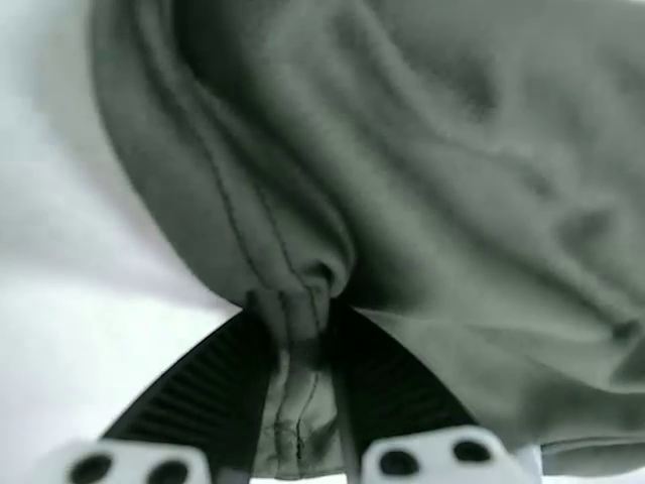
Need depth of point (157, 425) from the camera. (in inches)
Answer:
3.3 in
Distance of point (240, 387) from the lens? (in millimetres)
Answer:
95 mm
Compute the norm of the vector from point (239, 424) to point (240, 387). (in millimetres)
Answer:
10 mm
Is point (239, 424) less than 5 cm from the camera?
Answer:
No
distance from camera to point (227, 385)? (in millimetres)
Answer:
94 mm
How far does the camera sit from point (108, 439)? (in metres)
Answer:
0.078 m
